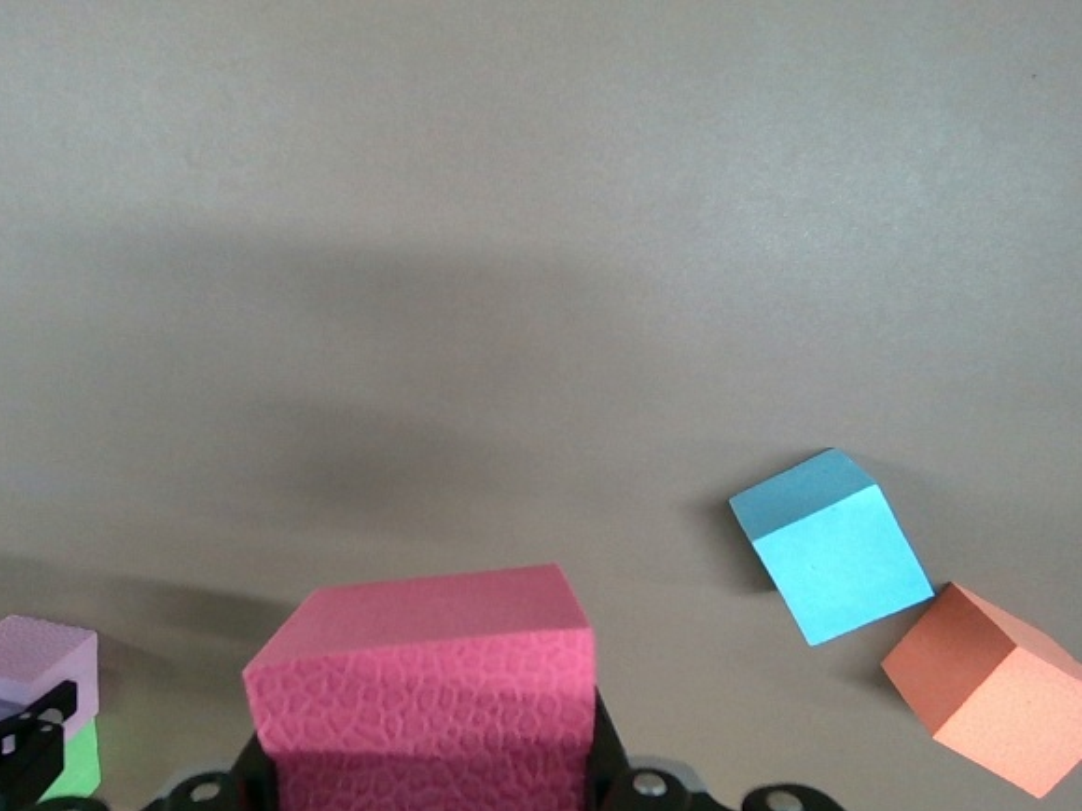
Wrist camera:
Q: To get the orange block seen at x=989, y=685 onto the teal block seen at x=831, y=547, is the required image direction down or up?
a) up
b) down
A: a)
Q: State whether the orange block seen at x=989, y=685 lies to the right or left of the red block seen at x=426, y=735 as seen in the image.
a) right
b) left
A: a)
Q: In the wrist camera image, does the red block seen at x=426, y=735 need to be moved right or left to be at the teal block seen at x=831, y=547?
a) left
b) right
A: b)
Q: which direction in depth does the orange block seen at x=989, y=685 travel to get to the red block seen at x=426, y=735: farther from the camera or closer to it?
a) closer
b) farther
A: a)
Q: Seen from the camera, does the teal block seen at x=831, y=547 have to move closer or farther to get over to the red block seen at x=426, y=735?
a) closer
b) farther
A: a)
Q: I need to know whether the teal block seen at x=831, y=547 is too wide for fingers that open to 4.3 cm. Is it?
a) Yes
b) No
A: a)
